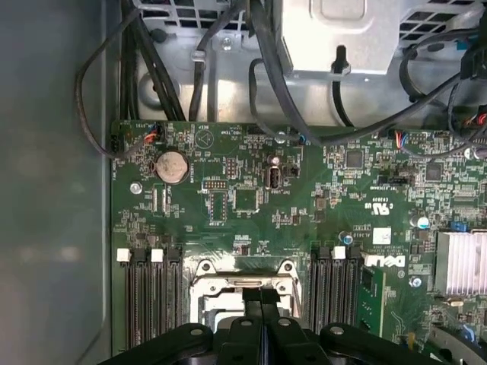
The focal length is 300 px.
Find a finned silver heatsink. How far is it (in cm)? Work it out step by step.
Pixel: (462, 251)
Edges: (460, 233), (460, 294)
Size in pixels = 294 − 233 = 61 px
Real size ≈ 4.4 cm
Distance = focal length × real size ÷ size in pixels = 300 × 4.4 ÷ 61 = 21.6 cm
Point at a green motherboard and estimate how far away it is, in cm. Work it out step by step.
Pixel: (236, 198)
Edges: (112, 237), (436, 237)
Size in pixels = 436 − 112 = 324 px
Real size ≈ 22.9 cm
Distance = focal length × real size ÷ size in pixels = 300 × 22.9 ÷ 324 = 21.2 cm
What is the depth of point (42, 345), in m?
0.13
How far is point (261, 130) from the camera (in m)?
0.20
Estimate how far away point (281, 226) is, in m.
0.21
